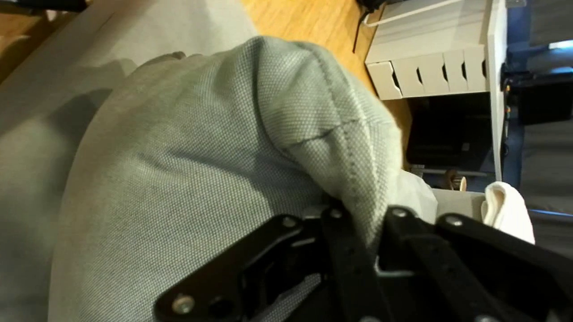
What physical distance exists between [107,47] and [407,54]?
1.780 metres

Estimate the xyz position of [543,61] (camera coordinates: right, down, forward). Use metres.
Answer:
(1.751, -0.701, 2.263)

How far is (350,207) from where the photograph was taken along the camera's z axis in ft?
0.406

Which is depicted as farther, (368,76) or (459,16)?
(368,76)

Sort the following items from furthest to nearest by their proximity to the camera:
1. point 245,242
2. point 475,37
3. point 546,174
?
point 546,174 → point 475,37 → point 245,242

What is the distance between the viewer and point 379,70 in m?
2.014

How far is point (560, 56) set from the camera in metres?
2.221

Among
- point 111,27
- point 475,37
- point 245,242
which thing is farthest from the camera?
point 475,37

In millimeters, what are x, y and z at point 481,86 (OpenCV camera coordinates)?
(1105, -436, 1889)

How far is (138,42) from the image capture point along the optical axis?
446 mm

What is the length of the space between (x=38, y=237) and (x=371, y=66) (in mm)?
1938

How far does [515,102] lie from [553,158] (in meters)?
0.791

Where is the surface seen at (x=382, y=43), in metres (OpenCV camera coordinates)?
(0.573, -0.738, 2.025)

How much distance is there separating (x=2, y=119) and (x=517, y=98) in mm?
2511

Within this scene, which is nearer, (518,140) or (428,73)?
(428,73)

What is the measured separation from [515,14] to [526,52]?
0.311 metres

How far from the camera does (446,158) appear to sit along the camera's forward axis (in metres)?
2.720

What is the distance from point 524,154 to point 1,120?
10.713 ft

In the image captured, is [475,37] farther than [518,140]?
No

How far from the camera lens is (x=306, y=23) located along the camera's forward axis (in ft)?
4.930

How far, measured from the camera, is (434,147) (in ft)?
9.034

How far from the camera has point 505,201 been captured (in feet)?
2.699

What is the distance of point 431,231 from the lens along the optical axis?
0.115 meters
